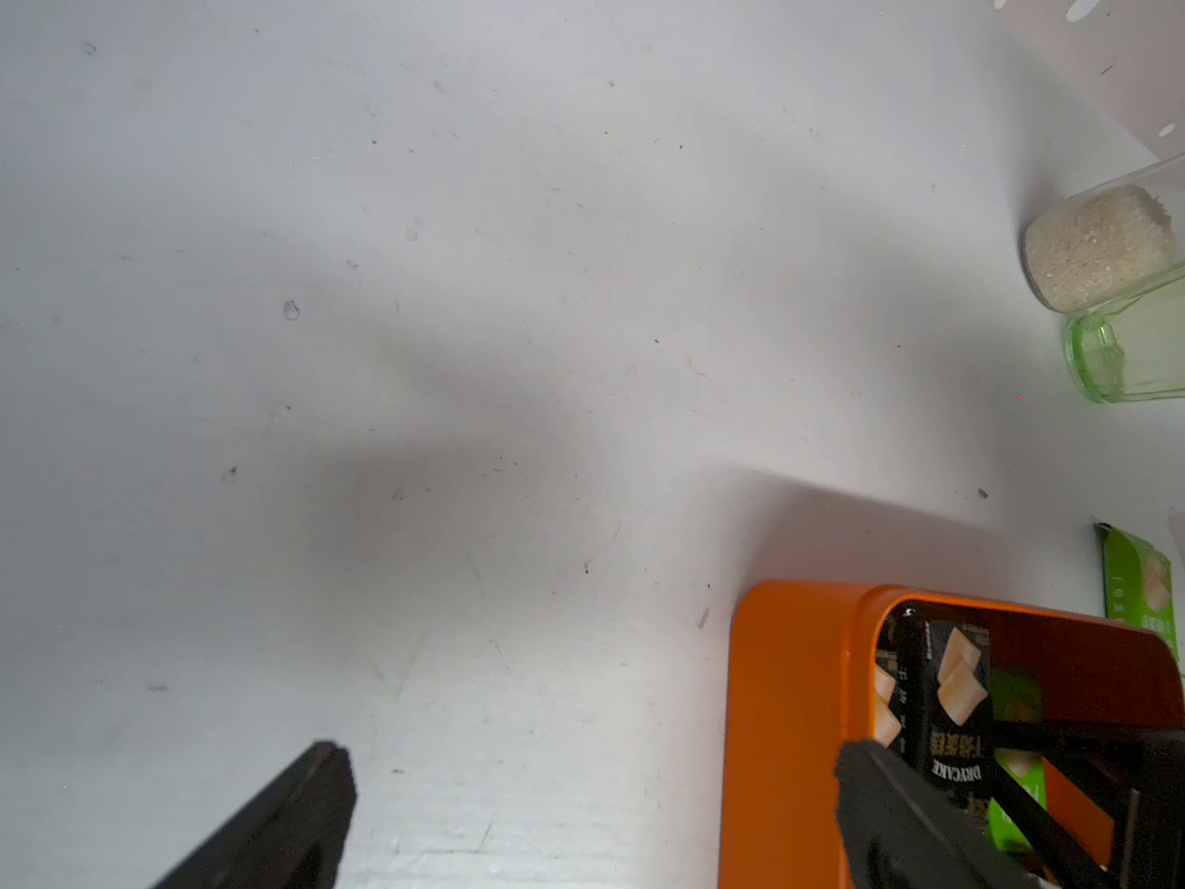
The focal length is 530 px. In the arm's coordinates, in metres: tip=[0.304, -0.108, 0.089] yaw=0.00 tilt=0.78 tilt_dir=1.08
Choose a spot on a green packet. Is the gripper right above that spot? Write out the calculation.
Green packet: pixel (1138, 568)
Spot straight below the gripper: (491, 684)
Error right in the image: about 0.370 m
Error up in the image: about 0.034 m
Image right, in the arm's axes = (cos(yaw), sin(yaw)) = (cos(0.00), sin(0.00)) = (1.000, 0.000)
Image up, in the arm's axes = (-sin(yaw), cos(yaw)) = (0.000, 1.000)
Move = error right * image right + error up * image up = 0.370 * (1.000, 0.000) + 0.034 * (0.000, 1.000) = (0.370, 0.034) m
Target = tip + move = (0.304, -0.108) + (0.370, 0.034) = (0.674, -0.074) m
Length of the move = sqrt(0.370^2 + 0.034^2) = 0.372 m
Lined up (within 0.02 m)? 0.372 >= 0.02, so no
